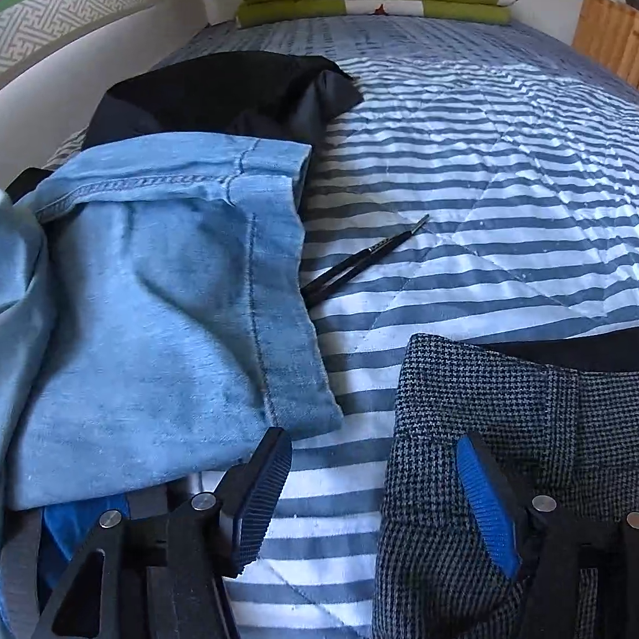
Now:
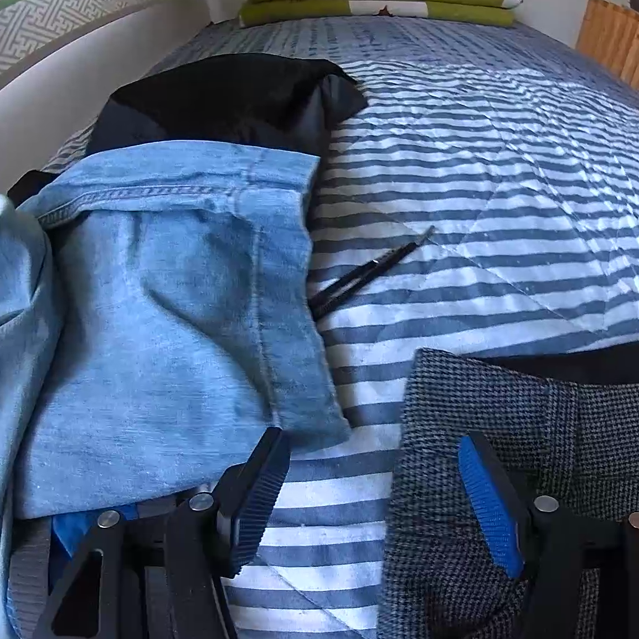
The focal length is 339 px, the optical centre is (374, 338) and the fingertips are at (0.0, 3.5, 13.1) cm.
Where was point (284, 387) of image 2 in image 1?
[276, 374]
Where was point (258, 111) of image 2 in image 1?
[253, 104]
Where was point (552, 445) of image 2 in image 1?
[552, 433]
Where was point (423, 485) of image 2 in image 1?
[418, 473]
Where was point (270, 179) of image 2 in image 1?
[262, 166]
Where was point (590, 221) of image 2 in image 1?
[587, 210]
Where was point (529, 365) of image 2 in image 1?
[527, 352]
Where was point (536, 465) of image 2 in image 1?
[536, 453]
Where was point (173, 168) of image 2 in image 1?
[167, 158]
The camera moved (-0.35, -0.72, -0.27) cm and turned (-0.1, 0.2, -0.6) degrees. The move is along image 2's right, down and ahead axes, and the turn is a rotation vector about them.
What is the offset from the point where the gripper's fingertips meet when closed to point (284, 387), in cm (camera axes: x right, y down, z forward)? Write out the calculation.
Same point in image 1: (276, 374)
Lens distortion: small
With the camera's turn undone = (276, 374) rotated by (0.1, -0.2, 0.6) degrees = (274, 372)
Disparity in y = 372 - 387 = -15 px
Pixels from centre = 372 - 338 = 34 px
Depth = (focal length * move down - pixels from centre * move ahead) / disparity = (339 * (-0.72) - 34 * (-0.27)) / (-15) = (-244.08 - (-9.18)) / (-15) = -234.9 / (-15) = 15.7 cm
Right of the camera ≈ -4.3 cm
Down from the camera ≈ 2.4 cm
From the fingertips = (right, down, depth) - fingertips = (-4.3, 2.4, 15.7) - (0.0, 3.5, 13.1) = (-4.3, -1.1, 2.6) cm
Would closing now pinch that exact spot? no
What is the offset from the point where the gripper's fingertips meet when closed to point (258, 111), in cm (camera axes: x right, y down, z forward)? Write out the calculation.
Same point in image 1: (253, 104)
Lens distortion: too large to triangulate
Depth ≈ 20.1 cm
Right of the camera ≈ -8.6 cm
Down from the camera ≈ -16.9 cm
From the fingertips = (right, down, depth) - fingertips = (-8.6, -16.9, 20.1) - (0.0, 3.5, 13.1) = (-8.6, -20.4, 7.0) cm
Would closing now pinch that exact spot? no
